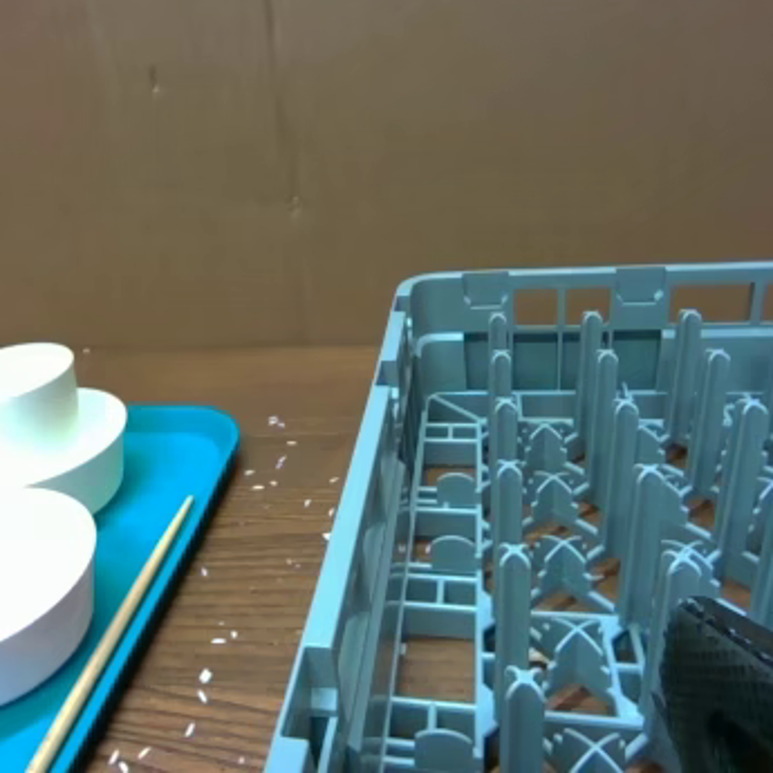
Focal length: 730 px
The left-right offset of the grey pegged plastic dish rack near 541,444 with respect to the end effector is one hundred twenty-four millimetres right.
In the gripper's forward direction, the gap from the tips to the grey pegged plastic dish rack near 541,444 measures two hundred seventy-nine millimetres.
